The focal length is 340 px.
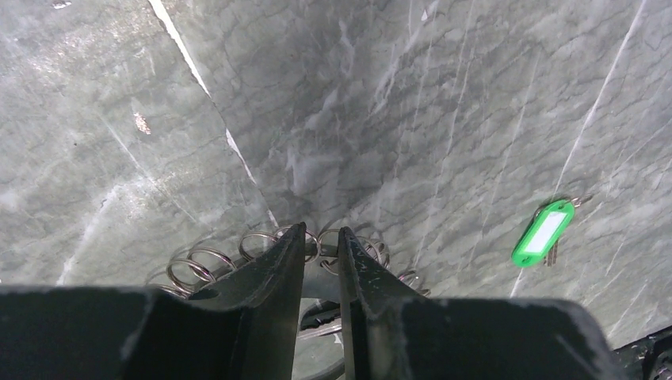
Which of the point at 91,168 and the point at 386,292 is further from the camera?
the point at 91,168

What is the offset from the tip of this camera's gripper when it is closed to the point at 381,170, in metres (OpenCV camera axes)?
(0.027, -0.027, 0.005)

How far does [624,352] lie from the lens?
1.024 ft

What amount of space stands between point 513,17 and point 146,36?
13.4 centimetres

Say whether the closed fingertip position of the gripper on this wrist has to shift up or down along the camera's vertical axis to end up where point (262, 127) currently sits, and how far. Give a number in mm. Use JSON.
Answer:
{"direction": "up", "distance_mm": 42}

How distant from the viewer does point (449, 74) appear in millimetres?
139

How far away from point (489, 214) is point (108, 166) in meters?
0.178

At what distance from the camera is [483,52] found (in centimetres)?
13.7

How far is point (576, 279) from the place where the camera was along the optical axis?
235 millimetres

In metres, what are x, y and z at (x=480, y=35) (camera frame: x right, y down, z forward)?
(0.057, -0.062, 0.133)

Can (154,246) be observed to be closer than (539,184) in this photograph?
Yes

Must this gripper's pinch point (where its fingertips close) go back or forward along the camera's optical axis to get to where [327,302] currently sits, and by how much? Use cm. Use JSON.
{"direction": "forward", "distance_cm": 3.6}

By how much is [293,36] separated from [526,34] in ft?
0.311

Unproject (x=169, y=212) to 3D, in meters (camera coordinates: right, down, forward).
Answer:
(-0.068, 0.008, 0.140)

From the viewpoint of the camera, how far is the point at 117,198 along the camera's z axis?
13.2 cm

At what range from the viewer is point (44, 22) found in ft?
0.331

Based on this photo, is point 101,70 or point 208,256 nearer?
point 101,70

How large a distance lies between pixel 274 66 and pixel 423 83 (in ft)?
0.195

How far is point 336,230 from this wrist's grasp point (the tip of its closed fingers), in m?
0.017

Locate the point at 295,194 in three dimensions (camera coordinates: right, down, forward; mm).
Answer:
(-17, 1, 150)

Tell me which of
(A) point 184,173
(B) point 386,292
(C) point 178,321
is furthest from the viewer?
(A) point 184,173

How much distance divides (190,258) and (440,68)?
134mm

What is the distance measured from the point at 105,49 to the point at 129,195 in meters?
0.054

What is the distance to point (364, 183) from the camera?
15.5 centimetres

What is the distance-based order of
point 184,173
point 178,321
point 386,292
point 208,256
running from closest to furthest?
point 178,321 < point 386,292 < point 184,173 < point 208,256

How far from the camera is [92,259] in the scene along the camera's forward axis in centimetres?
14.3

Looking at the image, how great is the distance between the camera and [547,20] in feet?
0.448
